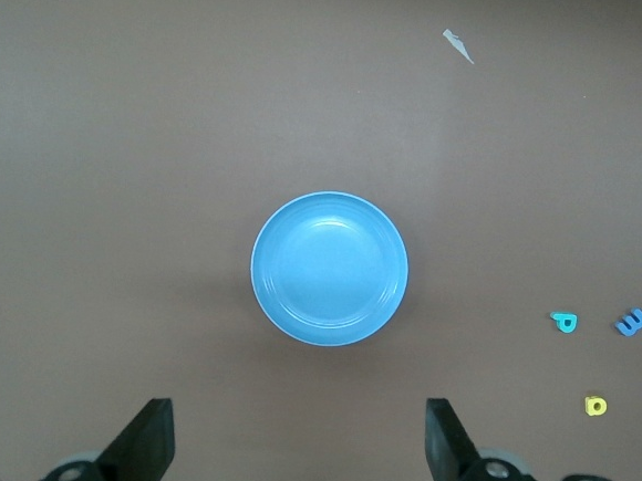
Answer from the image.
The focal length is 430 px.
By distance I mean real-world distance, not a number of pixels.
(1) What's the as-the-crow-flies distance from the spot at pixel (111, 119) to the spot at pixel (345, 215)?
Solution: Around 325 mm.
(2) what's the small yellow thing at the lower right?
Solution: A letter-shaped piece
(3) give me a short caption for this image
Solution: Tabletop scene viewed from a robot gripper
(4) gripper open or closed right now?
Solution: It's open, with a wide gap between the two fingers.
(5) Check: the spot at pixel (269, 205) nearer than 1000 mm to camera? Reply YES or NO.
Solution: YES.
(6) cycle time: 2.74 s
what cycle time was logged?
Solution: The logged cycle time is 2.74 s.
(7) Please estimate how far the blue plate @ (330, 268) lies from the spot at pixel (551, 426).
Solution: Around 374 mm.
